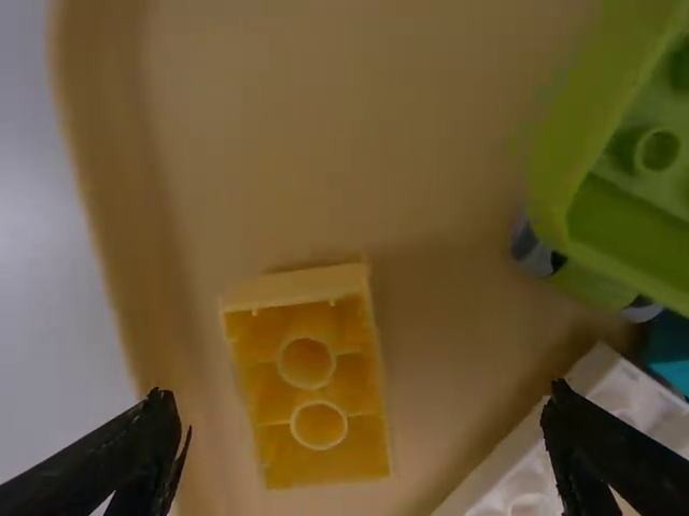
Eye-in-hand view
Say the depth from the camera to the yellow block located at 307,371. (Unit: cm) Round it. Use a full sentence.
The estimated depth of the yellow block located at 307,371 from the camera is 10 centimetres.

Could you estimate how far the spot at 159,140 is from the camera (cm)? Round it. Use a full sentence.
The z-distance from the camera to the spot at 159,140 is 10 centimetres.

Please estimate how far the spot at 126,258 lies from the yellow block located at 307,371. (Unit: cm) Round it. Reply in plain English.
Straight-line distance, the spot at 126,258 to the yellow block located at 307,371: 6 centimetres.

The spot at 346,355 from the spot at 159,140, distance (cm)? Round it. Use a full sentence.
The segment joining the spot at 346,355 and the spot at 159,140 has a length of 7 centimetres.

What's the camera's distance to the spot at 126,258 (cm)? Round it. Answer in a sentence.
The distance between the camera and the spot at 126,258 comes out to 11 centimetres.

